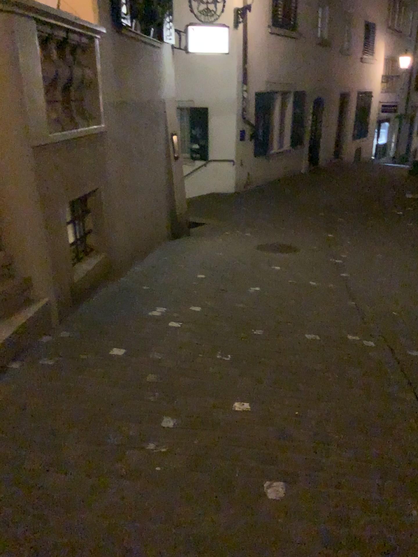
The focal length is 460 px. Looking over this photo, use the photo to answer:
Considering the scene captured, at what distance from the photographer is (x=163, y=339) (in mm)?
3488

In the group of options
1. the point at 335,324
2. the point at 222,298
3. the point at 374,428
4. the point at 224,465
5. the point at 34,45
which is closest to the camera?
the point at 224,465

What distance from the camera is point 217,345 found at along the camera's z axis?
3428 mm

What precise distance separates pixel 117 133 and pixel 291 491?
409cm

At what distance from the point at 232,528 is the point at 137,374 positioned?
1339 millimetres

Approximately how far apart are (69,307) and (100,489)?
2293 mm

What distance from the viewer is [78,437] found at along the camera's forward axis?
2268 millimetres

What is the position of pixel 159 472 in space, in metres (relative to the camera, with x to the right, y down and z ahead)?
(-0.22, 0.89, 2.05)

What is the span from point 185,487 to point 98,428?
2.01 feet

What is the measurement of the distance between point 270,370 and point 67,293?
6.18 ft

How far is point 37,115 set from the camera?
3211 mm

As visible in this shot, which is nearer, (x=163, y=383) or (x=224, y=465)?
(x=224, y=465)

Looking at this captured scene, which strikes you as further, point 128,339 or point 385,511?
point 128,339

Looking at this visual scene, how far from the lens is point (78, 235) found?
4.50 meters

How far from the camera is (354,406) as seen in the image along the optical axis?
268 cm

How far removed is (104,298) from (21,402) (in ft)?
6.10

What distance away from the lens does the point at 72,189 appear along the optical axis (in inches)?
155

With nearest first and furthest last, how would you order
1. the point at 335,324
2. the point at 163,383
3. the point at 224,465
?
the point at 224,465 < the point at 163,383 < the point at 335,324

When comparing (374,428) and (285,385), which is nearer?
(374,428)

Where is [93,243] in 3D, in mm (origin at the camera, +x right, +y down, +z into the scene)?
(-1176, -295, 4730)

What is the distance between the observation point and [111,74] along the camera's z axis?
4.70 metres

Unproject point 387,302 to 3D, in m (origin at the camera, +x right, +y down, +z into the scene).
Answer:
(1.79, 0.30, 4.59)

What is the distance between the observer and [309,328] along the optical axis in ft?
12.7
